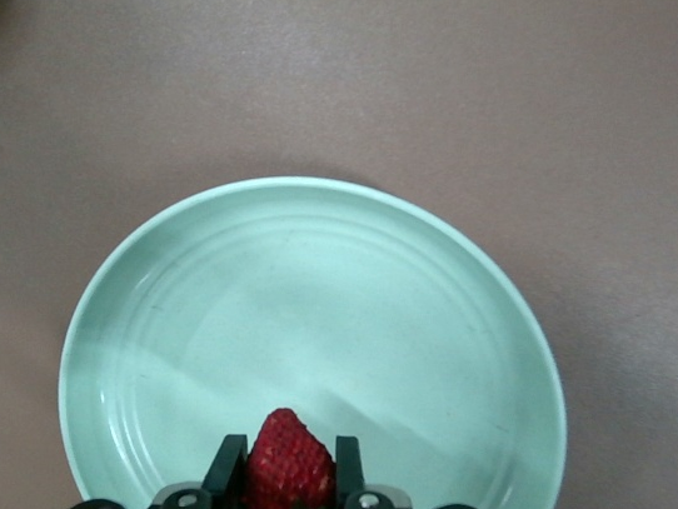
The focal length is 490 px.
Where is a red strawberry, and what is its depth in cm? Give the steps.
Location: (289, 472)
Endpoints: (245, 473), (334, 473)
Size in pixels = 334 - 245 = 89 px
Physical size ≈ 2.6 cm
Distance = focal length × physical size / size in pixels = 490 × 2.6 / 89 = 14.3 cm
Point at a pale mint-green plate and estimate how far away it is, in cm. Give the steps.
Location: (323, 299)
Endpoints: (68, 333), (556, 372)
Size in pixels = √((556 - 68)² + (372 - 333)²) = 490 px
Physical size ≈ 18.4 cm
Distance = focal length × physical size / size in pixels = 490 × 18.4 / 490 = 18.4 cm
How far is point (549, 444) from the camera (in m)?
0.18
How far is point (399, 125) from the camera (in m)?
0.18
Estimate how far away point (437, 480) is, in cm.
20.6
